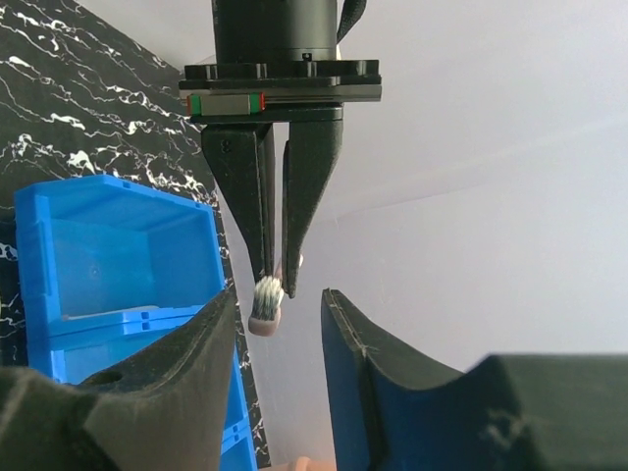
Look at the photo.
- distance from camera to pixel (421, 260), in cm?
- 75.3 cm from the camera.
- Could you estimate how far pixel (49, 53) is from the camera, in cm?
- About 53.0 cm.
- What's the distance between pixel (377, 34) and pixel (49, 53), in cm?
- Around 54.7 cm, point to point.
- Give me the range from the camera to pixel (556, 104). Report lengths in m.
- Roughly 0.700 m.
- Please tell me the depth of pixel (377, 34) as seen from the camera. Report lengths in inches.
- Maybe 31.3 in.
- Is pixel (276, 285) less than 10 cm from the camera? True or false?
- False
